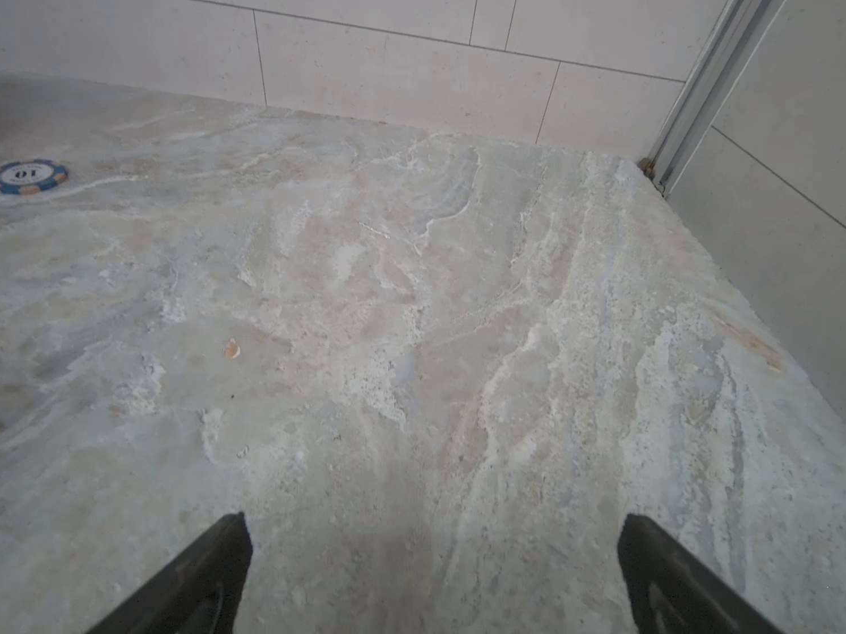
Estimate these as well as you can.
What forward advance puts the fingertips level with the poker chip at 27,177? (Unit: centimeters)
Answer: About 21.5 centimeters
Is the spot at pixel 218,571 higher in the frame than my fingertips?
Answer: No
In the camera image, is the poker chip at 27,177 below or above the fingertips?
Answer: Above
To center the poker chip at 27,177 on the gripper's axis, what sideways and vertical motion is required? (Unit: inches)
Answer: Left by 10.7 inches, up by 2.1 inches
